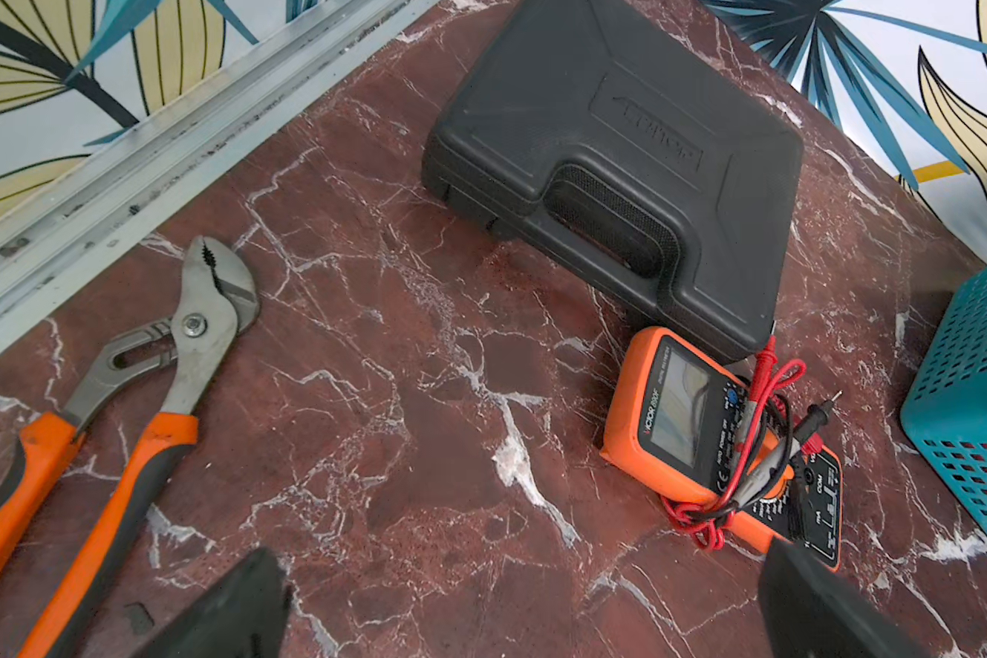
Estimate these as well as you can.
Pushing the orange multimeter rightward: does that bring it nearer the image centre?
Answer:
No.
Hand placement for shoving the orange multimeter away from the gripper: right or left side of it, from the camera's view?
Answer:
Left.
